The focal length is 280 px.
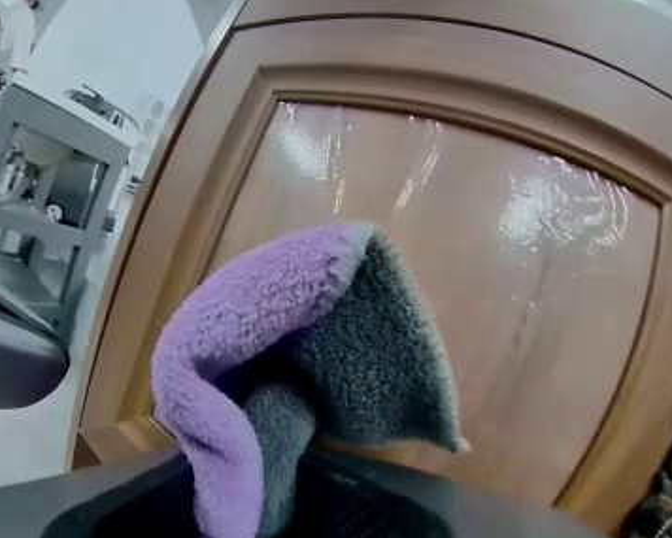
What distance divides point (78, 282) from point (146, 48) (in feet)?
11.49

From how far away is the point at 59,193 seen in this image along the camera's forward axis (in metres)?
1.37

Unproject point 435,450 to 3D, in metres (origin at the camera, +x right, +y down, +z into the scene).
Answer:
(0.044, 0.071, 0.105)

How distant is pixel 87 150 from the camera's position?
563mm

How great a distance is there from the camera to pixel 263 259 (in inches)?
2.59

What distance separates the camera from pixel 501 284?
0.10 meters

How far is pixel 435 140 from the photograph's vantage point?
110mm

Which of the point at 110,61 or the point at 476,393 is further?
the point at 110,61

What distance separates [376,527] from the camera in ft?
0.18

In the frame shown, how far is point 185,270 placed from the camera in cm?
12.1

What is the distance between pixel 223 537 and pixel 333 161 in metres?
0.14

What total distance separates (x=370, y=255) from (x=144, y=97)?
13.265ft

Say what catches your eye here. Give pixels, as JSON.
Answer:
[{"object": "folded purple-and-grey terry cloth", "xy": [293, 348]}]

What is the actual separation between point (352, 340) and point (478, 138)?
90 millimetres

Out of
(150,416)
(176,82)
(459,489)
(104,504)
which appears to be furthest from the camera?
(176,82)

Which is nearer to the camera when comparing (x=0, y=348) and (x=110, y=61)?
(x=0, y=348)

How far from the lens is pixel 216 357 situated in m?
0.06

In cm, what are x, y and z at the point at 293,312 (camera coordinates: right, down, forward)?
(-0.9, 1.0, 6.2)
